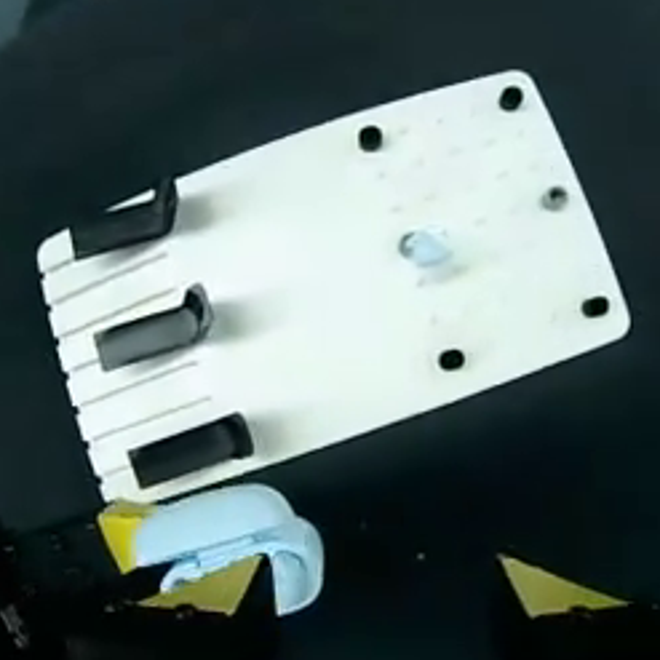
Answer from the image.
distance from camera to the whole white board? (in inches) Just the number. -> 11.0
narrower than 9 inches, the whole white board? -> yes
